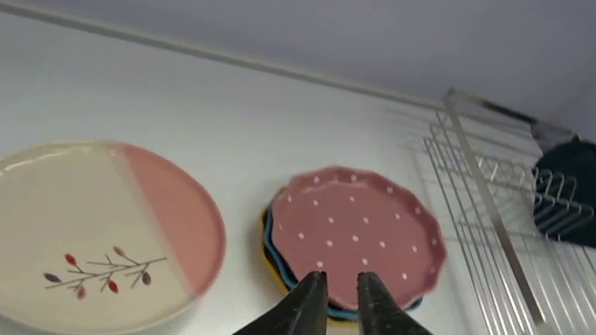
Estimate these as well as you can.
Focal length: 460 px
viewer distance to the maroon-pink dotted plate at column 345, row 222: 50.9 cm
